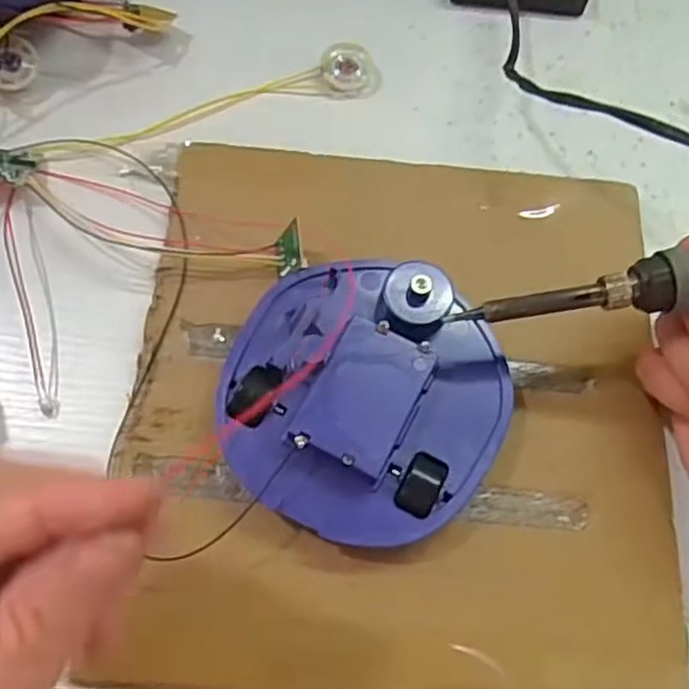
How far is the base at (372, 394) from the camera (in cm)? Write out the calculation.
Edges: (215, 402), (514, 402)
Real size ≈ 11.4 cm
Apparent size = 514 − 215 = 299 px
Focal length ≈ 670 px
Depth = focal length × real size ÷ apparent size = 670 × 11.4 ÷ 299 = 25.5 cm
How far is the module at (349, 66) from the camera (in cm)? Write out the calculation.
Edges: (319, 70), (378, 70)
Real size ≈ 2.9 cm
Apparent size = 378 − 319 = 59 px
Depth = focal length × real size ÷ apparent size = 670 × 2.9 ÷ 59 = 32.9 cm
